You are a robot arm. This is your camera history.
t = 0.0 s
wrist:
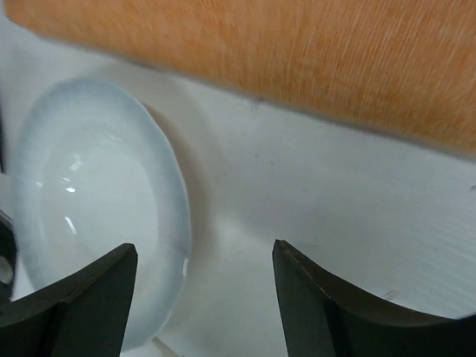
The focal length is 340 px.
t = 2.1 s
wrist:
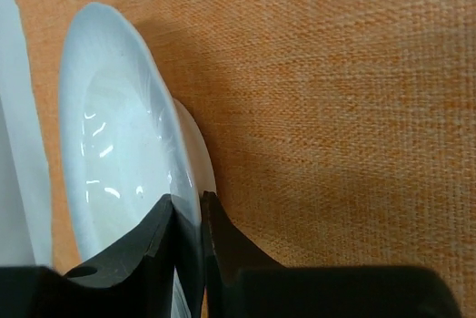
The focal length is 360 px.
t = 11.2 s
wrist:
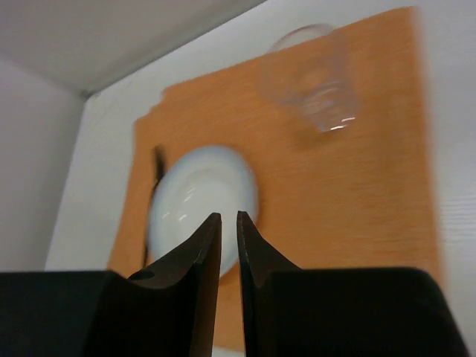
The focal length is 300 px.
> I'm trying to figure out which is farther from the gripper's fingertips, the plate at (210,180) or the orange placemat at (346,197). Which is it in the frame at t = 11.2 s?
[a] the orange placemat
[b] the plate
b
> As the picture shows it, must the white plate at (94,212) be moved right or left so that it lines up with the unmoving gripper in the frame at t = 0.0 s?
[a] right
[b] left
a
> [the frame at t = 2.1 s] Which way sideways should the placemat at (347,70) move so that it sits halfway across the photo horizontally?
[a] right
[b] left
b
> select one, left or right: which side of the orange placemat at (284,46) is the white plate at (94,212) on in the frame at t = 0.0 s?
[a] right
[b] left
b
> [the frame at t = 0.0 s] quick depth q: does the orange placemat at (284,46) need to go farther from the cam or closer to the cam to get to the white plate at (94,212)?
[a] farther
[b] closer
a
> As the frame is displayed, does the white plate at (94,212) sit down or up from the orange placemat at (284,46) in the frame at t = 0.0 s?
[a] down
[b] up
a
